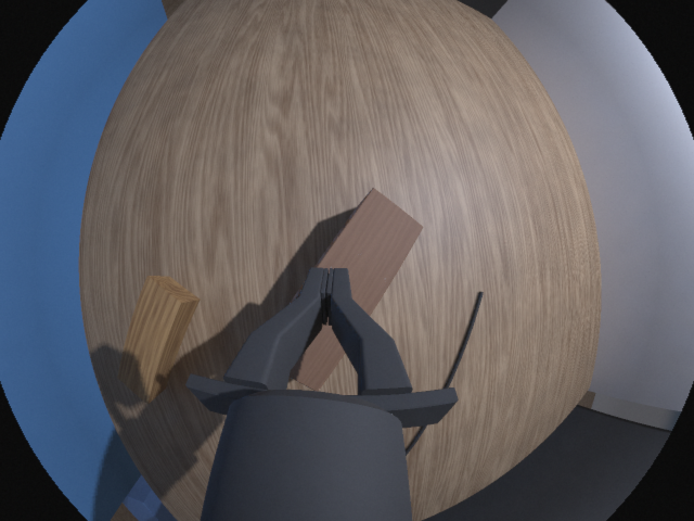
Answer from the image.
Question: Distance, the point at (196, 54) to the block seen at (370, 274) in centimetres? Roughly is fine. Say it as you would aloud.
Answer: Thirty-seven centimetres.

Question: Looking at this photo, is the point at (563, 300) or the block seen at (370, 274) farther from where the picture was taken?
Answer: The point at (563, 300).

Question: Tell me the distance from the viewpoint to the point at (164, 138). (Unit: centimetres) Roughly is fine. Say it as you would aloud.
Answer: Sixteen centimetres.

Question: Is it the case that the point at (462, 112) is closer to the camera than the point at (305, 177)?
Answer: No.

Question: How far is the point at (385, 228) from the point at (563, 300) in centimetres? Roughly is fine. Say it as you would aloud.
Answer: Thirty-nine centimetres.

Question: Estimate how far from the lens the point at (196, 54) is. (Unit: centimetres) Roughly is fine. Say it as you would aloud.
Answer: Seventeen centimetres.

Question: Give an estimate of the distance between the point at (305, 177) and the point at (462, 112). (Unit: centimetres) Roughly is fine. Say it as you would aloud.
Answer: Twenty-five centimetres.

